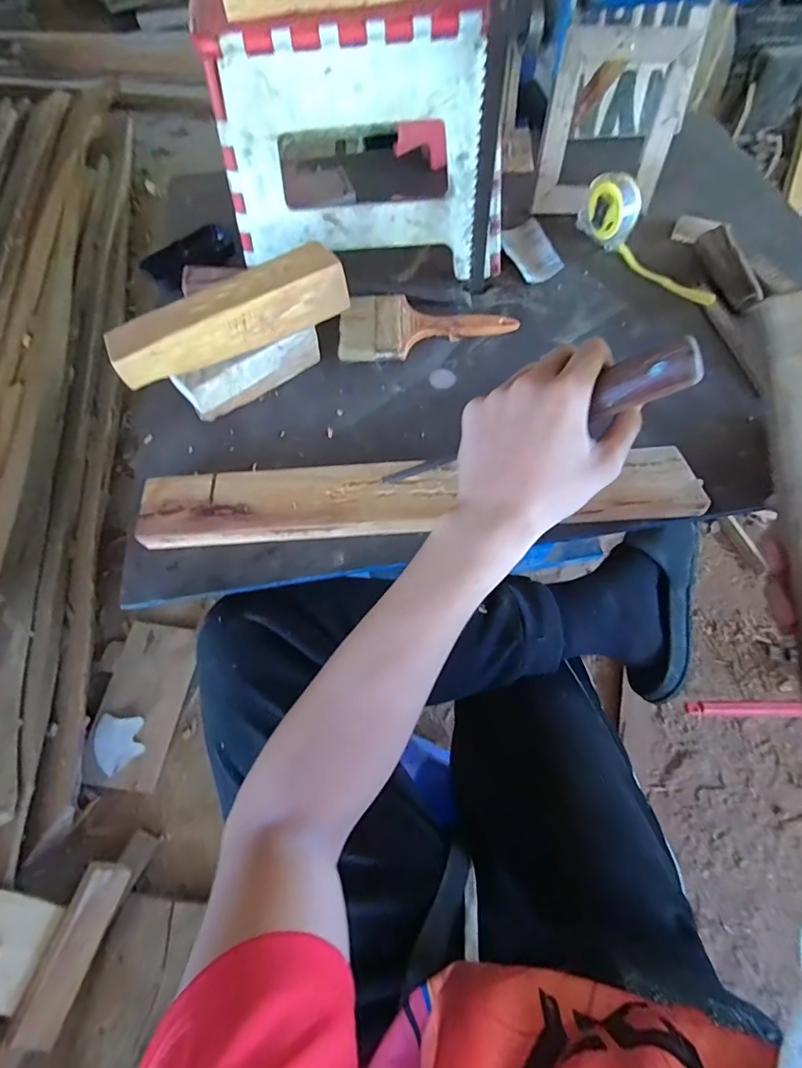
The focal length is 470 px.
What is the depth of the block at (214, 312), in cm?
41.4
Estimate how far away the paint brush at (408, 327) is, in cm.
50.6
